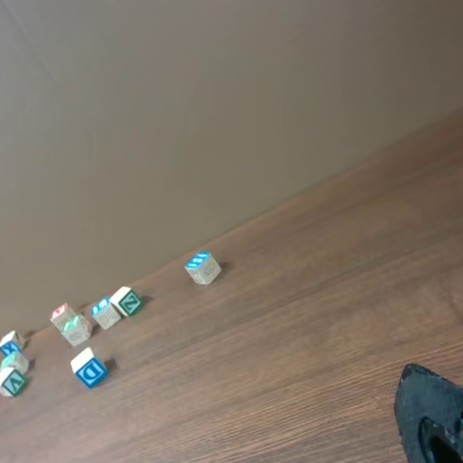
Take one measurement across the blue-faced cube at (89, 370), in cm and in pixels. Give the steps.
Physical size ≈ 4.1 cm
Edges: (77, 355), (99, 381)
Apparent size = √((99 - 77)² + (381 - 355)²) = 34 px
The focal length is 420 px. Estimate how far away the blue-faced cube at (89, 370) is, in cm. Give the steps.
Depth = focal length × physical size / apparent size = 420 × 4.1 / 34 = 50.6 cm
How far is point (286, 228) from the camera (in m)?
0.554
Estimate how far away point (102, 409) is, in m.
0.452
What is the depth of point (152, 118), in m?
0.583
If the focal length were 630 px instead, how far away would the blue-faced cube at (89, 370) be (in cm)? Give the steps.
Depth = focal length × physical size / apparent size = 630 × 4.1 / 34 = 76.0 cm
